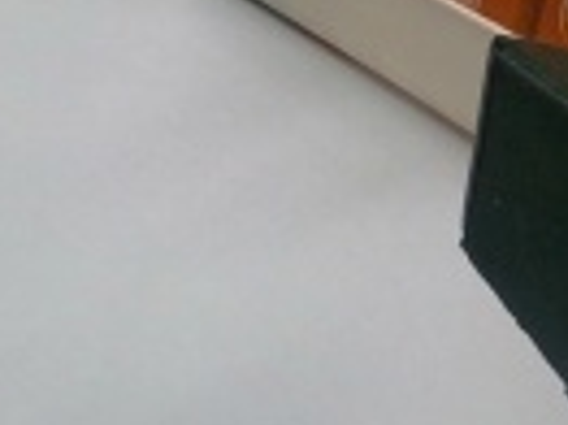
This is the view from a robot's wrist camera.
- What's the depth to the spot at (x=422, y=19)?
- The camera is 34.9 cm from the spot at (x=422, y=19).
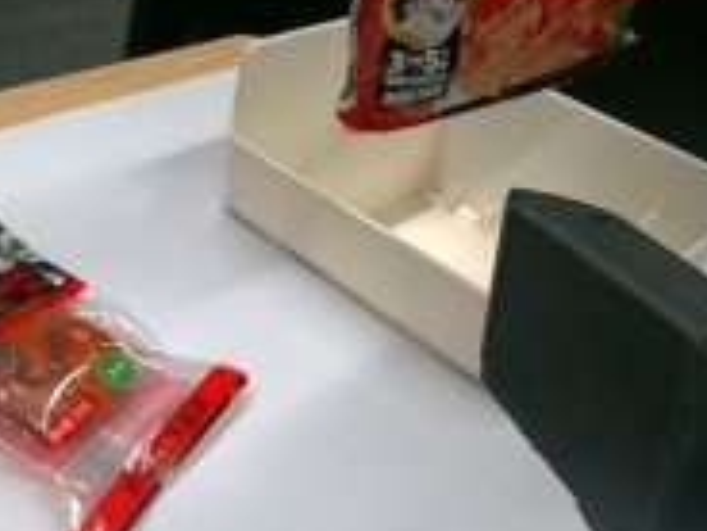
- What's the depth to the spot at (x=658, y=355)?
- The camera is 8.6 cm from the spot at (x=658, y=355).
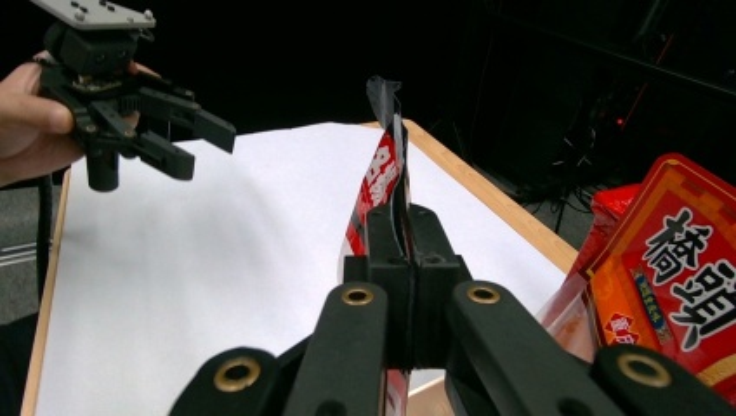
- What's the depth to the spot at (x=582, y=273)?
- The camera is 23.2 cm from the spot at (x=582, y=273).
